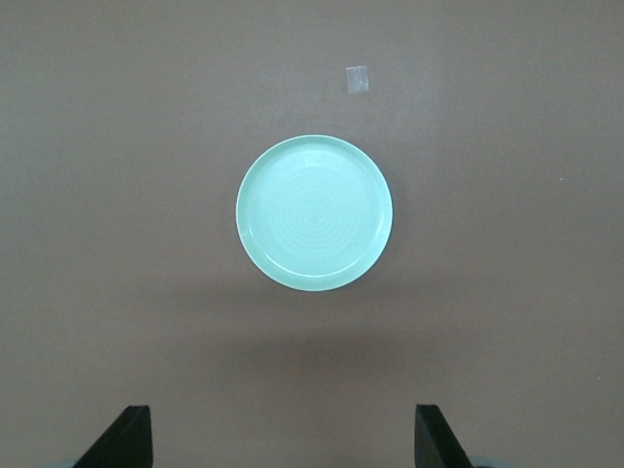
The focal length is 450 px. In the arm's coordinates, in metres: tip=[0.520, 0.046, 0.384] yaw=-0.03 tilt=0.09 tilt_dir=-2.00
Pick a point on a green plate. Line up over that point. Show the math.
Green plate: at (314, 209)
Going straight down, the gripper lands at: (314, 244)
Gap right in the image ~ 0.001 m
Gap up in the image ~ 0.042 m
Image right, in the arm's axes = (cos(yaw), sin(yaw)) = (cos(-0.03), sin(-0.03)) = (1.000, -0.030)
Image up, in the arm's axes = (-sin(yaw), cos(yaw)) = (0.030, 1.000)
Move = gap right * image right + gap up * image up = 0.001 * (1.000, -0.030) + 0.042 * (0.030, 1.000) = (0.002, 0.042) m
Goal = tip + move = (0.520, 0.046) + (0.002, 0.042) = (0.522, 0.088) m
Distance to move = sqrt(0.002**2 + 0.042**2) = 0.042 m
Lined up before moving (within 0.02 m)? 0.042 >= 0.02, so no
